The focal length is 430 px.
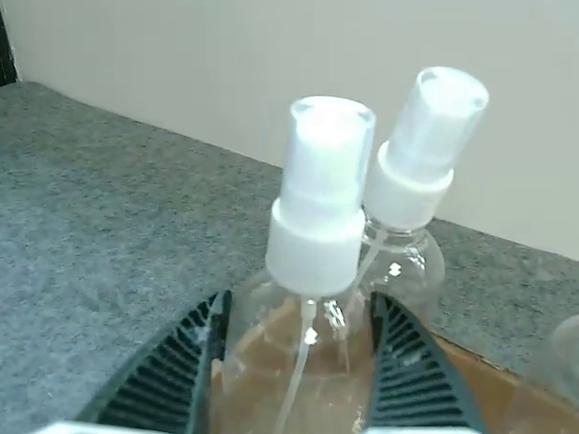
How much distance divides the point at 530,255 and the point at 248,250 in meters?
0.191

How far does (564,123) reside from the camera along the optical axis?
26.1 centimetres

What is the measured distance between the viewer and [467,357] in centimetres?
16.9

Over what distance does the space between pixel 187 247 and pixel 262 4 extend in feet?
0.643

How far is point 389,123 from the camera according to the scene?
1.054 feet

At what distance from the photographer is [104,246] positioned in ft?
0.924

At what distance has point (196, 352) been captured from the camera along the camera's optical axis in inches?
3.75

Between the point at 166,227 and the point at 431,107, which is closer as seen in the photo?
the point at 431,107

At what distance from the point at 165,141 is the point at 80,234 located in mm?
159

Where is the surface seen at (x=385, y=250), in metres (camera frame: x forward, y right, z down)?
(0.124, 0.028, 0.010)

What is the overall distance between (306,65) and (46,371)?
265 mm

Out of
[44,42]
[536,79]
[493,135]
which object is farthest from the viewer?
[44,42]

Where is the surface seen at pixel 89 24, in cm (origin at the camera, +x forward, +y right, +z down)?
(44.8, -20.5, -19.8)

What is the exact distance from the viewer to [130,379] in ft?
0.264

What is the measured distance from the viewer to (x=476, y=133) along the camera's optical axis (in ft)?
0.957

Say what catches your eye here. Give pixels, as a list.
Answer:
- clear bottle (308,373)

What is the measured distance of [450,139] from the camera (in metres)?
0.099

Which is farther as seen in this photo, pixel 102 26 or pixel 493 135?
pixel 102 26
